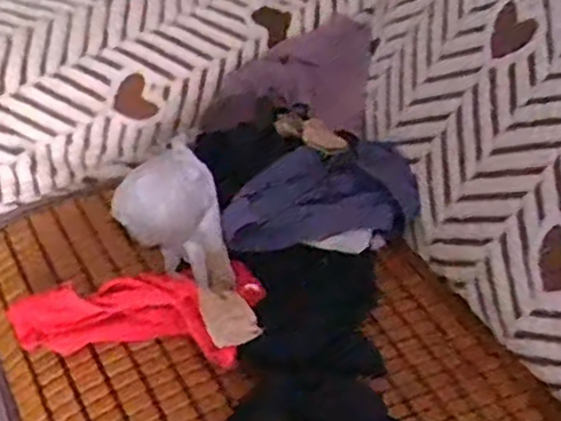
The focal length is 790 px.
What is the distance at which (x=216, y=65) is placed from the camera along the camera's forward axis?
115.1 cm

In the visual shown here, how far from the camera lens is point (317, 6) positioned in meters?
1.227

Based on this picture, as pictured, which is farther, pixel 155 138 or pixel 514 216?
pixel 155 138

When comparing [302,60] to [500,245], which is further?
[302,60]

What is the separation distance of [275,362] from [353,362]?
0.085 metres

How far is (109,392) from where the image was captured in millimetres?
797

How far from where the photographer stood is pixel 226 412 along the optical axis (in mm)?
776

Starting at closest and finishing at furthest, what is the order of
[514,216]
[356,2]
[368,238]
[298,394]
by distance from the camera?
[298,394], [514,216], [368,238], [356,2]

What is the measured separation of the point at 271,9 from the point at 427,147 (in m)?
0.334

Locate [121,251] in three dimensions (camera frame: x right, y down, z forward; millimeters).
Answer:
(-195, 50, 965)

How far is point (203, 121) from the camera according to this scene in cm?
112.1

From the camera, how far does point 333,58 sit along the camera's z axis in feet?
3.848

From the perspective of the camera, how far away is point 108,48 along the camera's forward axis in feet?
3.611

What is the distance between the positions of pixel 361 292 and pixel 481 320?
14.7 cm

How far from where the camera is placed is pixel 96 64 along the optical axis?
1.086 meters

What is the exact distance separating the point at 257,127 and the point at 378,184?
19.0 centimetres

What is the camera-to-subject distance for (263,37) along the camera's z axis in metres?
1.193

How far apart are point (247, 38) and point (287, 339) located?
536 millimetres

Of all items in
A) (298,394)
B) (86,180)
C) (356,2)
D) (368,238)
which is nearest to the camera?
(298,394)

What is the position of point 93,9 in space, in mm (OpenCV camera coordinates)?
(-264, -282, 1121)

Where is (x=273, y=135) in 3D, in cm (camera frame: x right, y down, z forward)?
(-1.0, -9.9, 105.7)

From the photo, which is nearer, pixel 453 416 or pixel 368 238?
pixel 453 416

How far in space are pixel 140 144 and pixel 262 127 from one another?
0.608 ft
